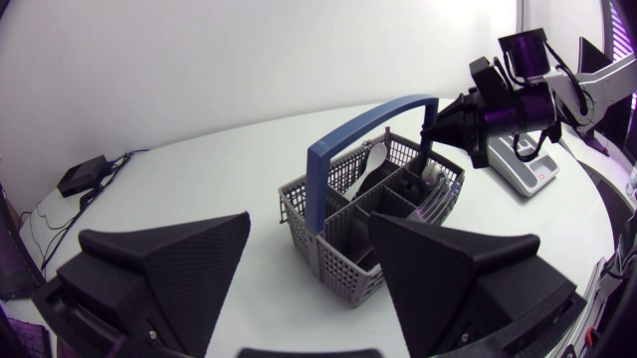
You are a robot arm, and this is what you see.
(1) Which is the more distant of pixel <262, 177> and pixel <290, 55>?
[a] pixel <290, 55>
[b] pixel <262, 177>
Solution: a
(2) How much distance separates the camera from pixel <453, 78>?
[a] 27.5 cm
[b] 82.2 cm
[c] 47.6 cm
Solution: b
(3) What is the depth value of pixel <255, 111>?
[a] 16.0 cm
[b] 144.2 cm
[c] 69.3 cm
[d] 33.3 cm
Solution: c
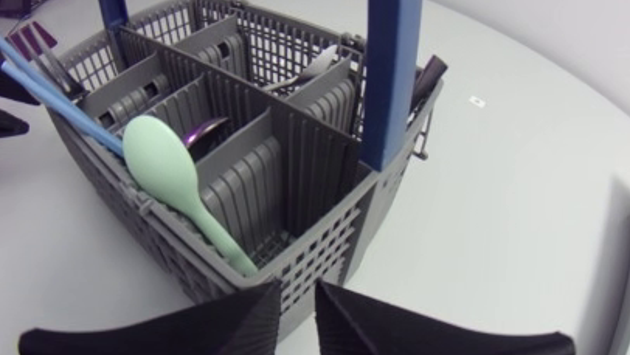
(4) Which is the more distant of pixel <93, 216> and the green spoon at pixel <169, 168>?
[a] pixel <93, 216>
[b] the green spoon at pixel <169, 168>
Solution: a
(5) How much distance separates the camera from pixel <466, 210>?
[a] 27.1 cm
[b] 13.9 cm
Solution: a
(6) What is the depth value of pixel <551, 175>?
[a] 64.8 cm
[b] 14.4 cm
[c] 30.5 cm
Solution: c
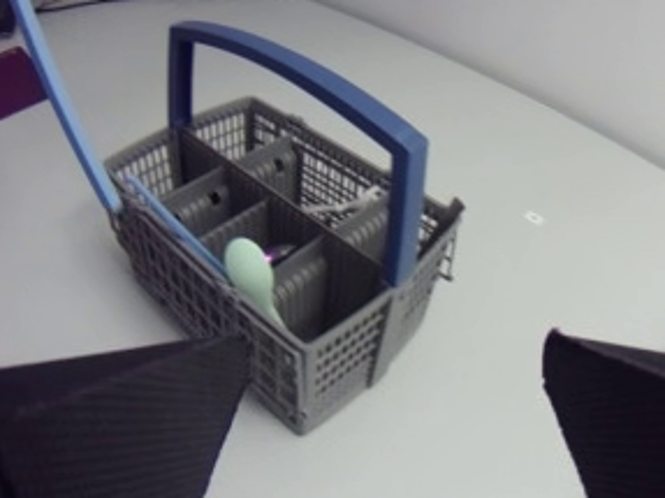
(7) Which is the more distant of the basket ahead at pixel <339, 348> and pixel <70, 26>?
[a] pixel <70, 26>
[b] the basket ahead at pixel <339, 348>
Solution: a
(8) How much distance separates the camera from pixel <256, 72>?
[a] 36.7 cm
[b] 72.1 cm
Solution: b
(9) What is the depth value of pixel <323, 434>?
[a] 50.2 cm
[b] 35.1 cm
[c] 71.7 cm
[d] 102.6 cm
Solution: b
